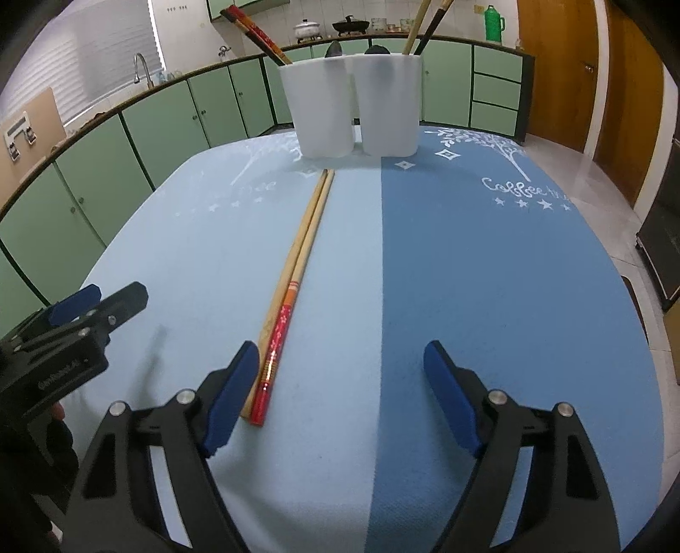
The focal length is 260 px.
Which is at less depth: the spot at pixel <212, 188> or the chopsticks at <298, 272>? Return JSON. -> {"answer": "chopsticks at <298, 272>"}
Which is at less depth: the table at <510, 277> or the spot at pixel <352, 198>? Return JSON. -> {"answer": "table at <510, 277>"}
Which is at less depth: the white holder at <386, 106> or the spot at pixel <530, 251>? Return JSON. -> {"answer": "spot at pixel <530, 251>"}
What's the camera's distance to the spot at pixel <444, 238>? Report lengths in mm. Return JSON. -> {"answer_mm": 177}
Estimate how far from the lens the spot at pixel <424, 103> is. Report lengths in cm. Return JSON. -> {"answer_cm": 156.0}
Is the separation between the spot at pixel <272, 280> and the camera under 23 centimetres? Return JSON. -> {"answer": true}
